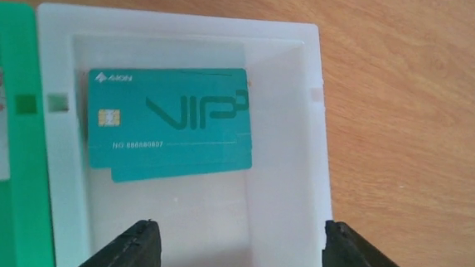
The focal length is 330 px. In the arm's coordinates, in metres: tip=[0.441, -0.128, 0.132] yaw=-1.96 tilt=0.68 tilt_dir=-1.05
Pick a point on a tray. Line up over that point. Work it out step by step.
Tray: pixel (2, 201)
Where the gripper would land: (159, 189)
Gap right in the image: about -0.081 m
Gap up in the image: about -0.003 m
Image right, in the arm's axes = (cos(yaw), sin(yaw)) = (cos(-1.96), sin(-1.96)) = (-0.379, -0.925)
Image up, in the arm's axes = (-sin(yaw), cos(yaw)) = (0.925, -0.379)
Move = gap right * image right + gap up * image up = -0.081 * (-0.379, -0.925) + (-0.003) * (0.925, -0.379) = (0.028, 0.076) m
Target = tip + move = (0.441, -0.128) + (0.028, 0.076) = (0.469, -0.052) m
Distance to move = sqrt(0.028^2 + 0.076^2) = 0.081 m
Already lined up (within 0.02 m)? 0.081 >= 0.02, so no
